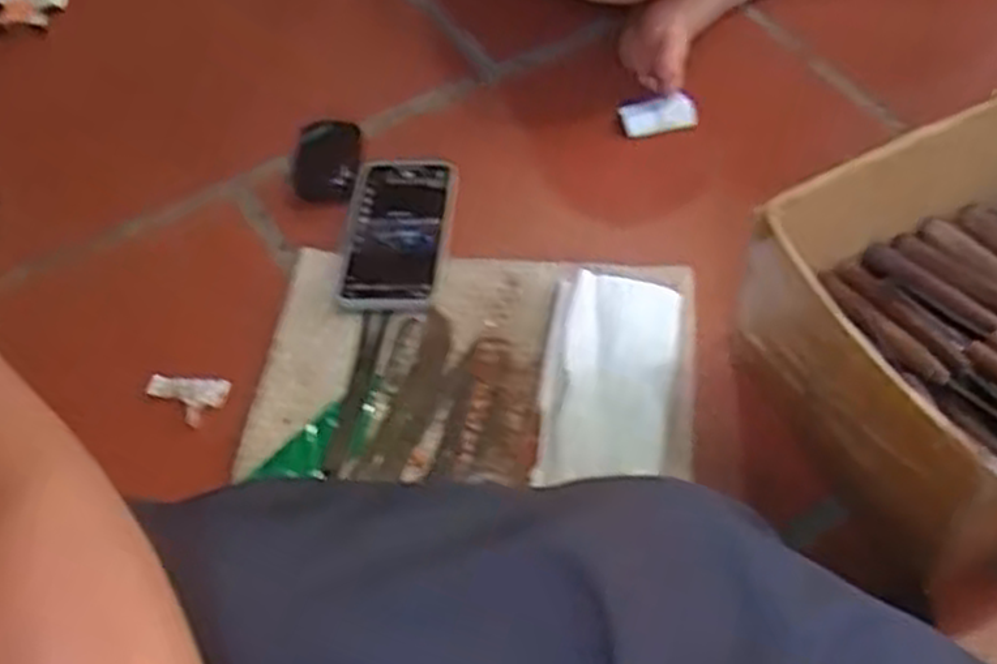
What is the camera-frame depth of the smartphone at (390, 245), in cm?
79.6
